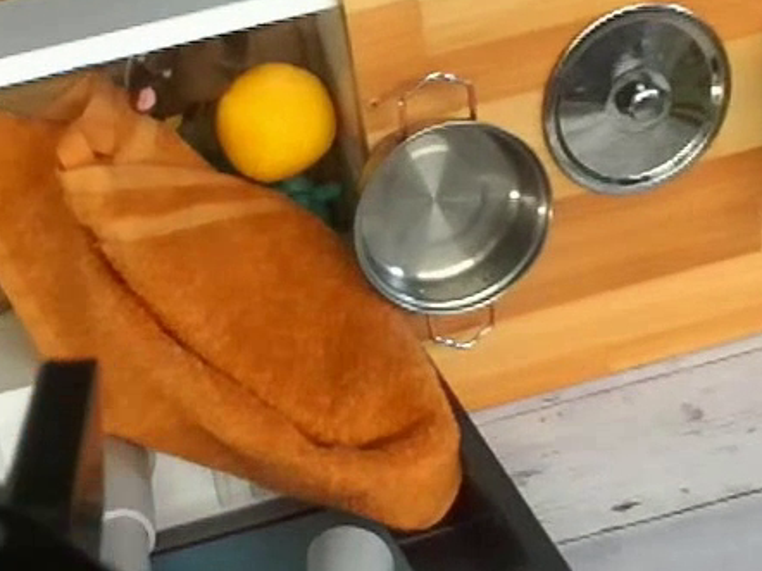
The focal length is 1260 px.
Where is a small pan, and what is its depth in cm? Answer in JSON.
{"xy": [450, 219], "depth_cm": 60.4}
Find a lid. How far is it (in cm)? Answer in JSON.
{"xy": [638, 99], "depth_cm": 60.7}
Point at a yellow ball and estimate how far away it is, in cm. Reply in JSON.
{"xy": [278, 119], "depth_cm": 61.7}
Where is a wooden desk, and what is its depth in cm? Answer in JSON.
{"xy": [700, 254], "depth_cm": 64.5}
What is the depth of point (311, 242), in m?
0.61
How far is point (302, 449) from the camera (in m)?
0.56
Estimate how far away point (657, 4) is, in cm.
59.3
